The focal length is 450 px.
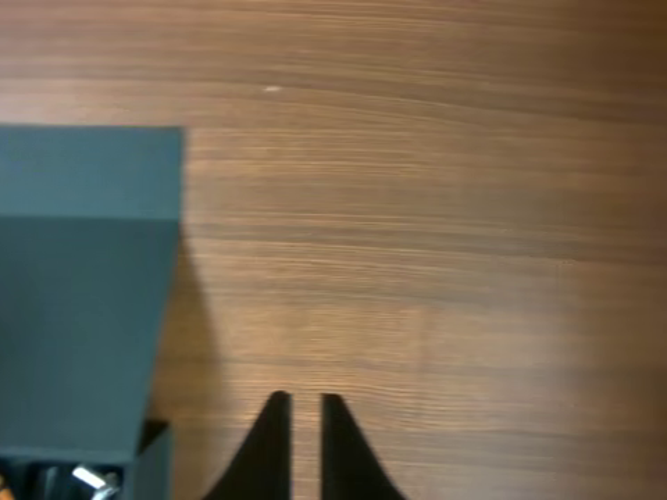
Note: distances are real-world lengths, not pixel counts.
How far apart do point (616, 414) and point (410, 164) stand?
0.264 m

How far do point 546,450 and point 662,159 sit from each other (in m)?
0.261

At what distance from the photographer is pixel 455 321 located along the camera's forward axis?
1.226ft

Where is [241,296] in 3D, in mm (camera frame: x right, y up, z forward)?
(-76, -38, 364)

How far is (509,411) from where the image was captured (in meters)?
0.372

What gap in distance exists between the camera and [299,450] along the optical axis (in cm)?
36.0

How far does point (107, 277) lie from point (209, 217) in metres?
0.090

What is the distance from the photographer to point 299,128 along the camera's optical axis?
37.4 centimetres

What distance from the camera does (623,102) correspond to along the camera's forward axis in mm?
393

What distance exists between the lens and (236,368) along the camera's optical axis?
0.361m

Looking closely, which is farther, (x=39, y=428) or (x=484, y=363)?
(x=484, y=363)

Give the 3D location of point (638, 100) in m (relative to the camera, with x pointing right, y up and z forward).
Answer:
(0.258, 0.127, 0.394)

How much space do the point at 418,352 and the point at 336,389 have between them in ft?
0.239

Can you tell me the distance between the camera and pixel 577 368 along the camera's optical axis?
0.378 meters

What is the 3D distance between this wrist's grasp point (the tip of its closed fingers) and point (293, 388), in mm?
280

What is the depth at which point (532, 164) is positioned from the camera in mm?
385

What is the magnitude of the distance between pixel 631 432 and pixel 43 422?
1.449 ft

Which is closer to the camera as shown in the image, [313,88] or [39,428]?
[39,428]

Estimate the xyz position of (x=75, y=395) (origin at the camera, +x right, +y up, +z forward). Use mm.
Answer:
(-173, -97, 290)

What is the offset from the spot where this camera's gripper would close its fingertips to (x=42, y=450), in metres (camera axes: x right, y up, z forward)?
(-0.179, -0.093, 0.178)

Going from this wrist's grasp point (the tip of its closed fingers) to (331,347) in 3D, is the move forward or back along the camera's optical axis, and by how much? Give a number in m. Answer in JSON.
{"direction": "forward", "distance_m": 0.272}

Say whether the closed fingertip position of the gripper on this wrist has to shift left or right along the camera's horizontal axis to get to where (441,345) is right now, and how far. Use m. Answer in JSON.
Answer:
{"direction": "right", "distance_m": 0.092}

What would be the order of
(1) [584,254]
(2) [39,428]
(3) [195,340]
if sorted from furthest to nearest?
(1) [584,254] → (3) [195,340] → (2) [39,428]

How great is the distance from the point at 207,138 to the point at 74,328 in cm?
17.9

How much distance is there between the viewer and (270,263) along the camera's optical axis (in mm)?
367

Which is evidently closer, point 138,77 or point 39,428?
point 39,428

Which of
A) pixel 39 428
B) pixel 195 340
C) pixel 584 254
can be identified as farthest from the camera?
pixel 584 254
